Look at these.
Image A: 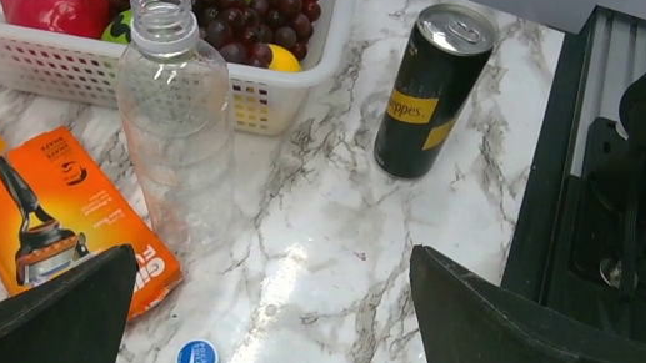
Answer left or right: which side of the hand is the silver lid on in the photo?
right
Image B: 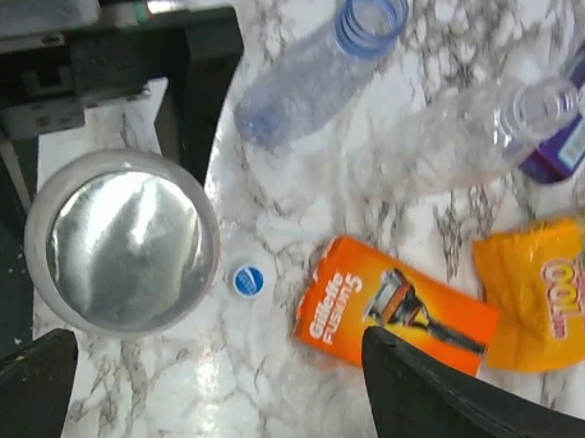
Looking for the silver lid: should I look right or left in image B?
left
